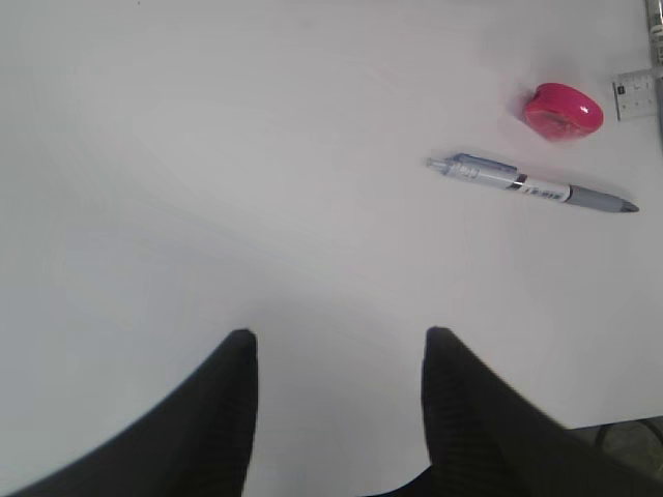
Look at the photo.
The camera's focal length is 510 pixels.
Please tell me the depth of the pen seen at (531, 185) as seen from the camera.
0.318 meters.
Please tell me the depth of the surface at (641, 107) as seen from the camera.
0.330 meters.
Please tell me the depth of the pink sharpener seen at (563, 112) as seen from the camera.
0.296 meters.
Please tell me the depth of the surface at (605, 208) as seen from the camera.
0.332 meters.
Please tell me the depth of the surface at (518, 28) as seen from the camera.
0.319 meters.
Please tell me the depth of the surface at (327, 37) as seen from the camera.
0.295 meters.
